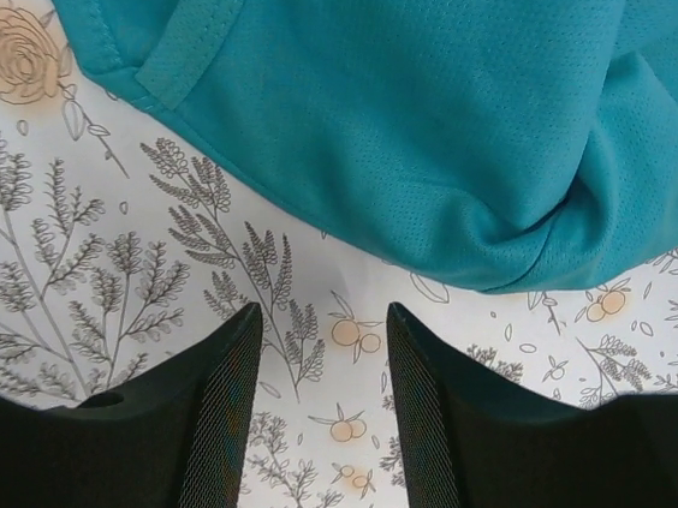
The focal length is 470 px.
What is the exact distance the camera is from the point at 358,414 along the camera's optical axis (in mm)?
196

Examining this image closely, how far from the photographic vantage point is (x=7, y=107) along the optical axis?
0.14 metres

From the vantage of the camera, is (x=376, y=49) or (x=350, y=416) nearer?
(x=376, y=49)

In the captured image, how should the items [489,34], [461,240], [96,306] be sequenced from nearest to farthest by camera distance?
[489,34] → [461,240] → [96,306]

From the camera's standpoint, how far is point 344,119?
134 millimetres

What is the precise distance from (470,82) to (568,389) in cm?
14.9

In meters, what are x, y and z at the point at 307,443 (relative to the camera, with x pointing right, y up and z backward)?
(-0.013, -0.080, -0.199)

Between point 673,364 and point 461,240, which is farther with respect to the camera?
point 673,364

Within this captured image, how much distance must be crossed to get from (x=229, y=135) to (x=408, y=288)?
0.275 feet

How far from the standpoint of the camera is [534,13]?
0.334 feet

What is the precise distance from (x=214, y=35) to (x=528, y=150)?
8.7cm

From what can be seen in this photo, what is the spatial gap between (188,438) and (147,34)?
0.11 metres

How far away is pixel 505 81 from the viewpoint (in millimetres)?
111

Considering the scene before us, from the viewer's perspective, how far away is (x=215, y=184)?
0.509 feet

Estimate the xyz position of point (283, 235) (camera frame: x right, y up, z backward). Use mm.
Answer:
(-19, 6, -164)

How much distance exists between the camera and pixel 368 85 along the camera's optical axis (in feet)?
0.41

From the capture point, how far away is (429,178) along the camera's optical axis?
0.14 m

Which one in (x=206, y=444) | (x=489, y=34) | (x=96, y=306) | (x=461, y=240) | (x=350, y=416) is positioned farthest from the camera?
(x=350, y=416)

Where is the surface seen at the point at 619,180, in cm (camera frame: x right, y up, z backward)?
(8.4, 2.2, -14.2)

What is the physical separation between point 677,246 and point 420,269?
0.320ft

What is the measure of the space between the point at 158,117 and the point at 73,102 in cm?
2.6

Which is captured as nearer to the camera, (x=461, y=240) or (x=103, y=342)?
(x=461, y=240)

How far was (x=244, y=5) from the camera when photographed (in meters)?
0.12
